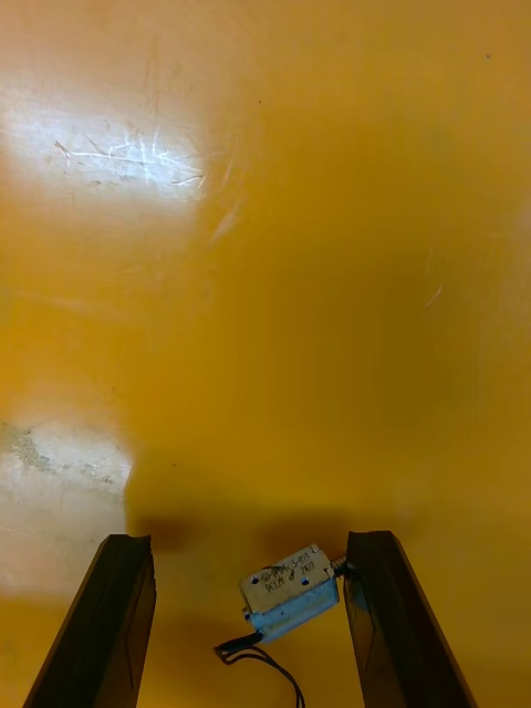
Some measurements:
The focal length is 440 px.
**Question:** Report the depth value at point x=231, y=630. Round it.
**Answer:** That's 5 in.

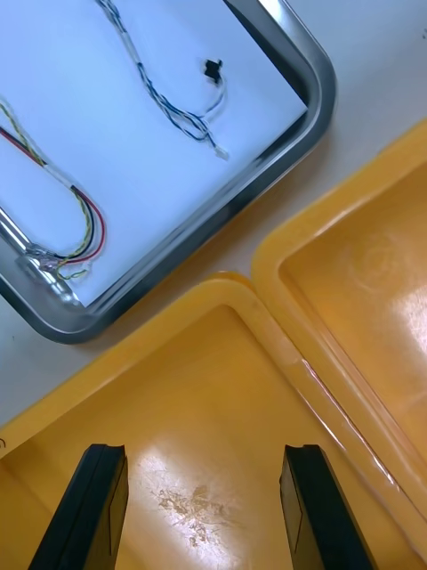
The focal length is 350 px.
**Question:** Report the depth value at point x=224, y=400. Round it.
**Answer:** That's 11 in.

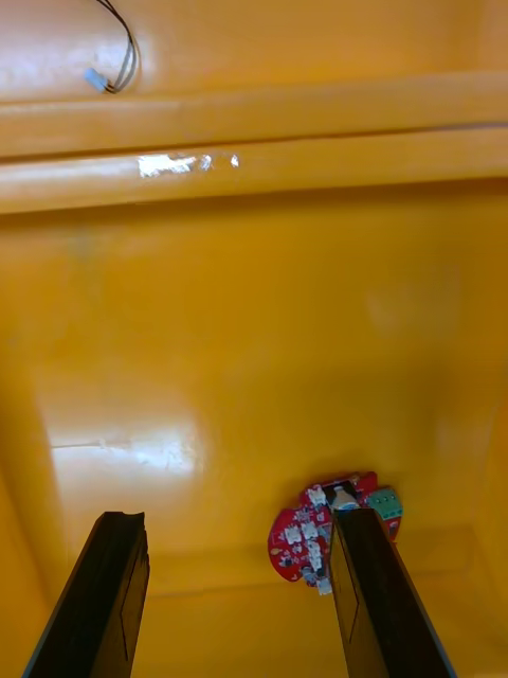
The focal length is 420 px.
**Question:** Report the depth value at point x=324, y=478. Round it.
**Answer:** That's 10 in.

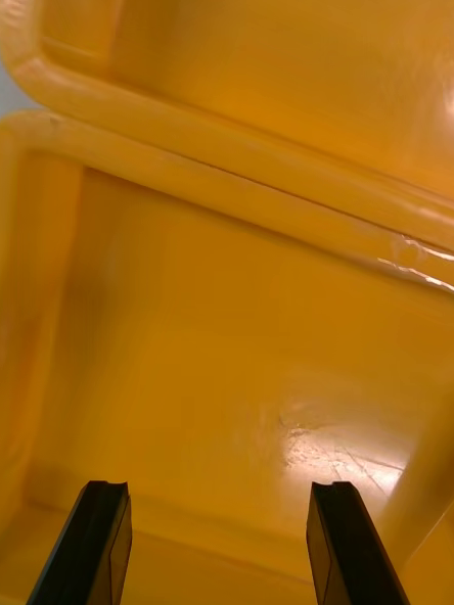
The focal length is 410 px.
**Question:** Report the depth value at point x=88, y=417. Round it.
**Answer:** That's 11 in.

